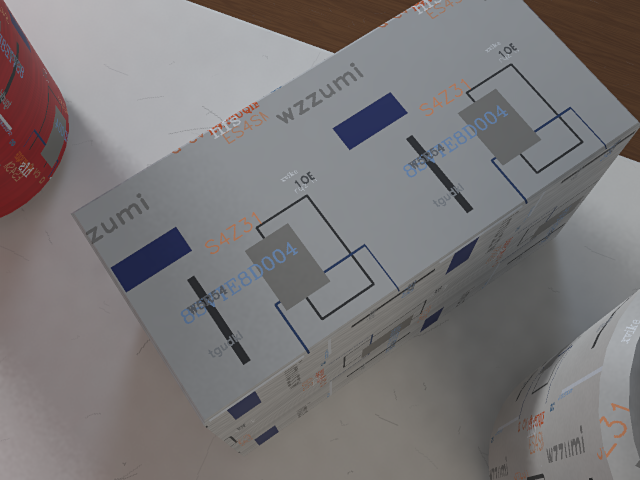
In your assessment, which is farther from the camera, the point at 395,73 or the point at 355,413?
the point at 355,413

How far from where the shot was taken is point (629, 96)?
1112mm

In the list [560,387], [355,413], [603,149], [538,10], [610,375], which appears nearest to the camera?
[610,375]

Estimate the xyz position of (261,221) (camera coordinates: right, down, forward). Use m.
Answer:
(-0.013, -0.004, 0.177)

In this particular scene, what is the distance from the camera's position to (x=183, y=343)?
0.167m

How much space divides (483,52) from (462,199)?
4.0cm

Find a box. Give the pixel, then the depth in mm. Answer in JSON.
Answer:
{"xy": [354, 207], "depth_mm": 178}

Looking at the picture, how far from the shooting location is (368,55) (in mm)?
191

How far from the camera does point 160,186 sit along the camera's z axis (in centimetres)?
18.0

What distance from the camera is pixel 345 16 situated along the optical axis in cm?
116.7

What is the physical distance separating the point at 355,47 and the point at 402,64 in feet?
0.041

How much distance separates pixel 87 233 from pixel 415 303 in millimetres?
81

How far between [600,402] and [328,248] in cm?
6.7

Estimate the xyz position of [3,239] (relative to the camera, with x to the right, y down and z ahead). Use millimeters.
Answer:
(-105, 0, 260)

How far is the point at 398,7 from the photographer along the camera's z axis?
1.171m

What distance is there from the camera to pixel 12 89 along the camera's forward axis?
22.2cm

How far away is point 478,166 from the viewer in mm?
181

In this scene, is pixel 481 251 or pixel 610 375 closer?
pixel 610 375
